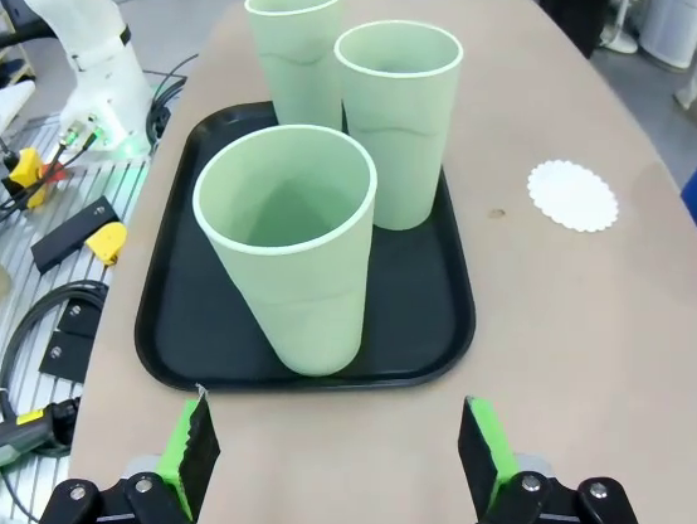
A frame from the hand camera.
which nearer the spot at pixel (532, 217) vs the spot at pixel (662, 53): spot at pixel (532, 217)
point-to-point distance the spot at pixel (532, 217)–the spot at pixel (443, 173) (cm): 9.4
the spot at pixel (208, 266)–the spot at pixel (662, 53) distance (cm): 309.8
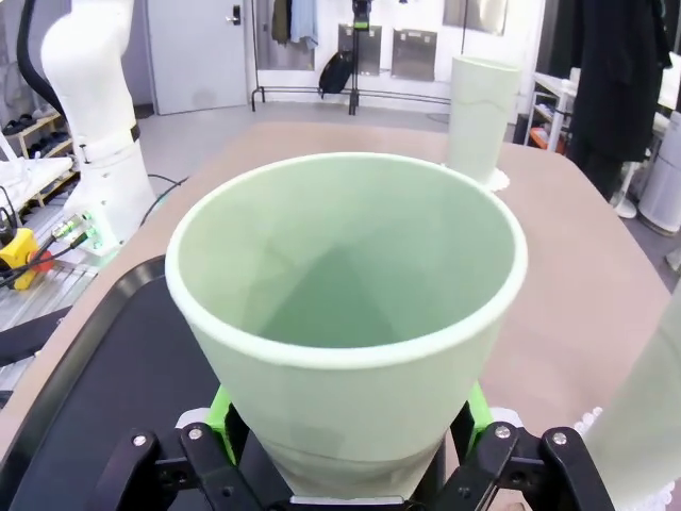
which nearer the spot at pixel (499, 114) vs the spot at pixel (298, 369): spot at pixel (298, 369)
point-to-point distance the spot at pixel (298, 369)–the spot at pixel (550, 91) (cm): 303.7
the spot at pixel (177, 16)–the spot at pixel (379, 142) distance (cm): 384.5
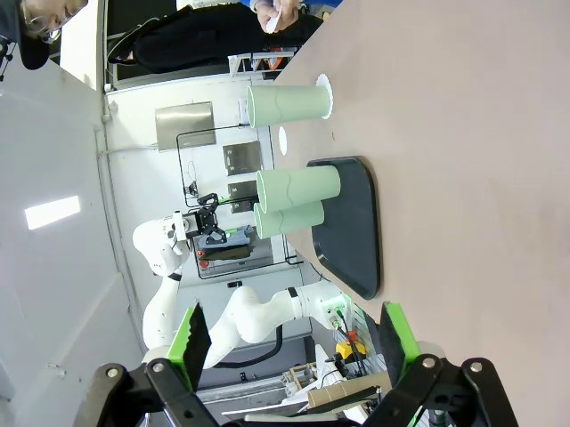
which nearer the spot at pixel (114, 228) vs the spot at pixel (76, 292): spot at pixel (76, 292)
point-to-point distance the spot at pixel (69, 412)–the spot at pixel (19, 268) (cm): 122.2
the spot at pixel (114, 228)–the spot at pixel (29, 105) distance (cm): 215.3
